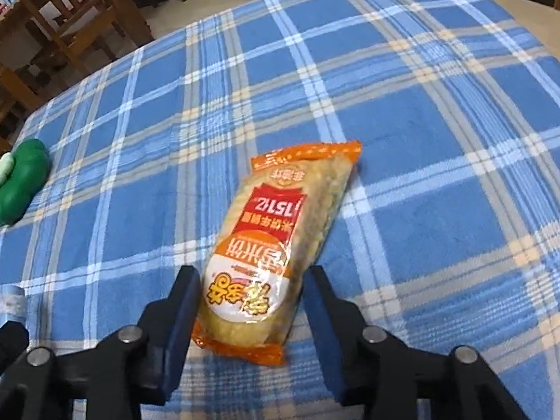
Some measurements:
Let's figure out how wide the snack packet is. 4.2 cm
Report the depth value at the snack packet. 12.0 cm
